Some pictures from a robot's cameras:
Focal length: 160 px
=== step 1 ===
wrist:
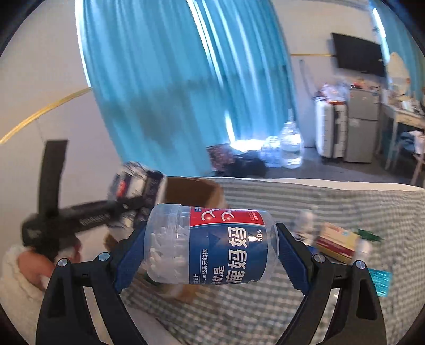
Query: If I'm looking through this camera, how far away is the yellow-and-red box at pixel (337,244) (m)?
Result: Approximately 0.267 meters.
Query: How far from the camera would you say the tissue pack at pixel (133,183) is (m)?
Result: I'd say 0.214 meters.
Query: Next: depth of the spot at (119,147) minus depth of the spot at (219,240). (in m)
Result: The spot at (119,147) sits 0.712 meters further back.
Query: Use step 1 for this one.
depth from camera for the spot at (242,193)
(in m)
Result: Around 0.511 meters.
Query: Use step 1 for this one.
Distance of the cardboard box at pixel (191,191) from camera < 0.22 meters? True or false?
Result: false
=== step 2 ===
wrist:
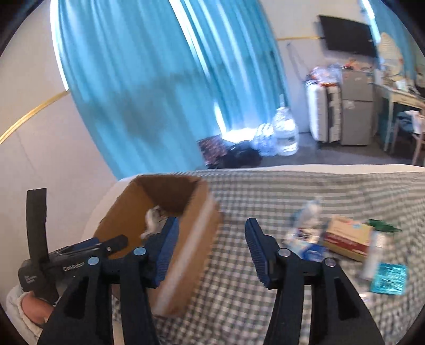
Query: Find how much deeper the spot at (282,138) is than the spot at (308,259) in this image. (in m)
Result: Around 1.139 meters, I think.
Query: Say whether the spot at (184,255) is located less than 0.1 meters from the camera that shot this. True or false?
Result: false
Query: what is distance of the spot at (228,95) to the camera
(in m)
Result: Somewhere near 1.831 meters.
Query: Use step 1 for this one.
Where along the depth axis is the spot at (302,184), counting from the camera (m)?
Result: The camera is 0.456 meters from the spot at (302,184).
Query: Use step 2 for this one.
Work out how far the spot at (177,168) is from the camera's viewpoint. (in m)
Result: Depth: 1.227 meters.
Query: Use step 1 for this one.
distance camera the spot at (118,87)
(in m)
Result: About 0.722 meters from the camera.
